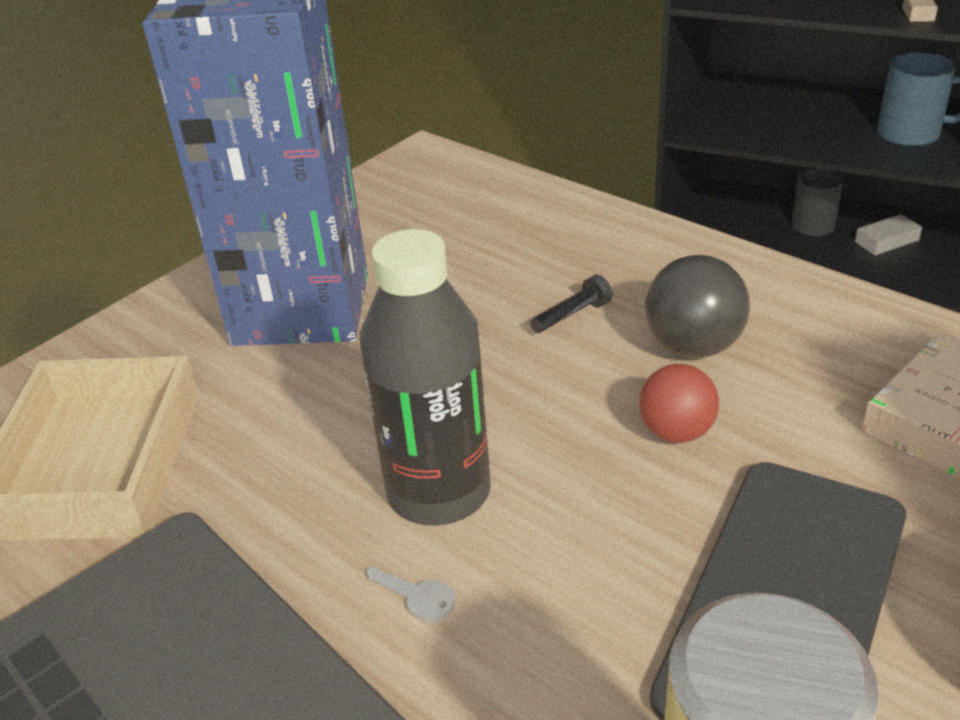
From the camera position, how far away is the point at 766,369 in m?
0.570

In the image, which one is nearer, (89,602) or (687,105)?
(89,602)

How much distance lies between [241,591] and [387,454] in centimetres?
8.8

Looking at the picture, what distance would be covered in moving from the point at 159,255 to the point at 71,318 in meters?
0.248

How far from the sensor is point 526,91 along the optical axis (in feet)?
8.960

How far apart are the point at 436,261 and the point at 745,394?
216 mm

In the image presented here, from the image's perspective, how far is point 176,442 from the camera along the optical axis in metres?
0.546

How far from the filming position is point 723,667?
27.1cm

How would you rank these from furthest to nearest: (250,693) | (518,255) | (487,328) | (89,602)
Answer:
(518,255) → (487,328) → (89,602) → (250,693)

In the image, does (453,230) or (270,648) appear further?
(453,230)

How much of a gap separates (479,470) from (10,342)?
5.766 feet

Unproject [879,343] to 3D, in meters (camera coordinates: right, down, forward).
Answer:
(0.223, -0.009, 0.581)

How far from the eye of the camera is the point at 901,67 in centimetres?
153.3

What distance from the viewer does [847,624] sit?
428mm

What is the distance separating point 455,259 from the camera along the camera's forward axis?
2.216ft

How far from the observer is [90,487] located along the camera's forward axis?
1.728ft

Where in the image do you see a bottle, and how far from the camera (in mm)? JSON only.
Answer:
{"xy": [425, 384], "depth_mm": 441}

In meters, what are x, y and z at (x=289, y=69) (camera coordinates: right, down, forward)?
(-0.093, -0.142, 0.508)
